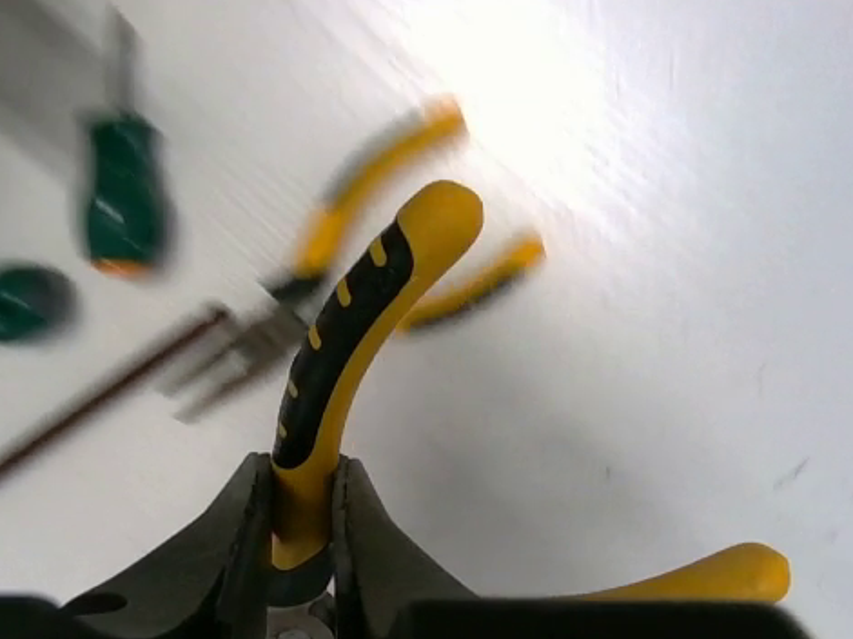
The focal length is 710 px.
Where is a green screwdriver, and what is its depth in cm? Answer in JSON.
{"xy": [126, 202], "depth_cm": 26.7}
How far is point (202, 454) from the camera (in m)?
0.32
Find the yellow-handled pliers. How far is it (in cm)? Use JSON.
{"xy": [262, 342], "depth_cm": 28.8}
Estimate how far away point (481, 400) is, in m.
0.28
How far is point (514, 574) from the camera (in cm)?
29.7
